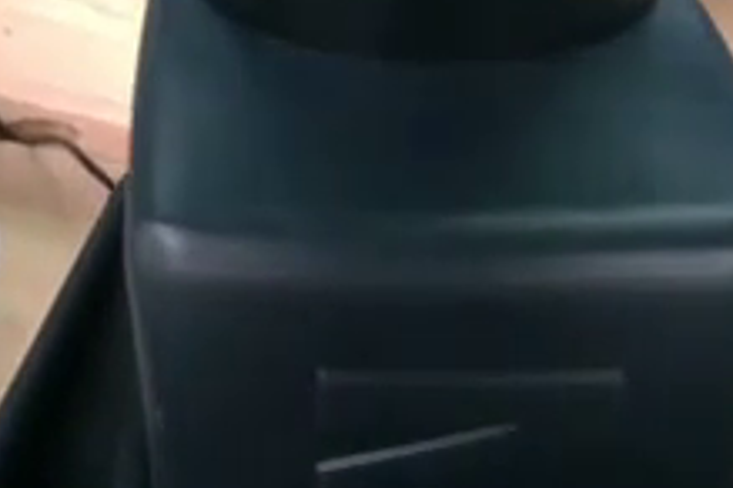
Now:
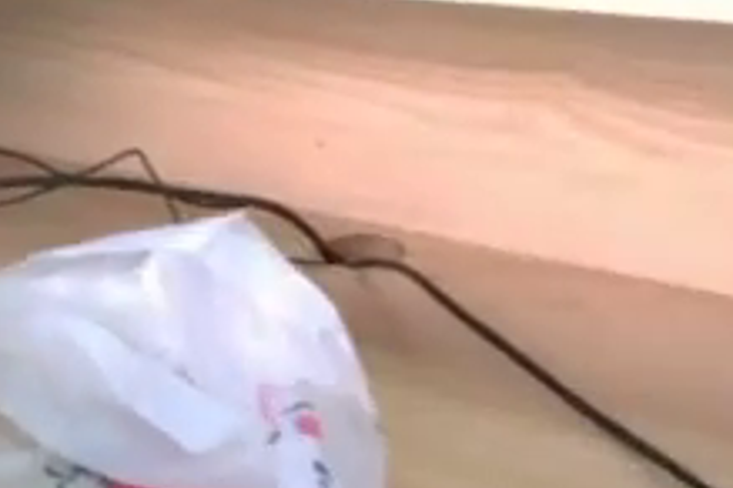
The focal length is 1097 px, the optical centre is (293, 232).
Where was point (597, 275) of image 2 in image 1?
hidden
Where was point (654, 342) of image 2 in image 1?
hidden
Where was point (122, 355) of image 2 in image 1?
out of view
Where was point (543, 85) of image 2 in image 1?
out of view
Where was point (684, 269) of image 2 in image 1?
hidden
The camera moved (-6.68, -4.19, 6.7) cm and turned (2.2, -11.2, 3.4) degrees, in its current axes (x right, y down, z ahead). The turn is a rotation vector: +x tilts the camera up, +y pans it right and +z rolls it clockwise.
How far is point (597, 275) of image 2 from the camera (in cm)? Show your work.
Match in image 1: hidden, so can't triangulate
Depth by eye ~ 59.6 cm
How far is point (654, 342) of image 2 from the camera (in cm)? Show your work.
Match in image 1: hidden, so can't triangulate
Depth by eye ~ 53.7 cm
